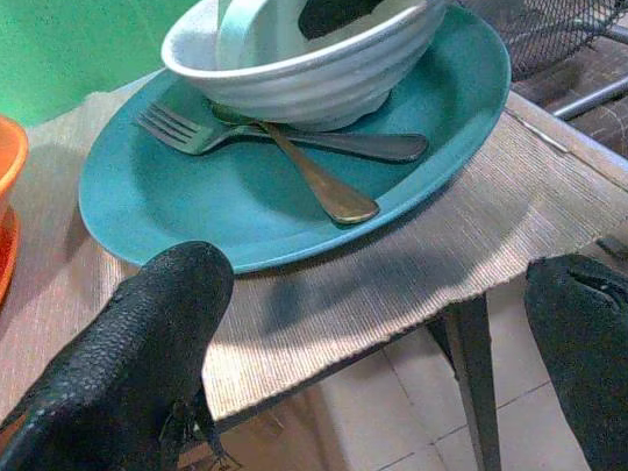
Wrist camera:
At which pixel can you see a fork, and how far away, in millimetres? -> column 311, row 141, 225 mm
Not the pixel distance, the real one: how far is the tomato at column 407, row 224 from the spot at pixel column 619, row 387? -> I can't spot any tomato.
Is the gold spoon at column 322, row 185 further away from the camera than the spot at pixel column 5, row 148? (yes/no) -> No.
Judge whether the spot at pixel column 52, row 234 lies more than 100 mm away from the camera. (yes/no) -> Yes.
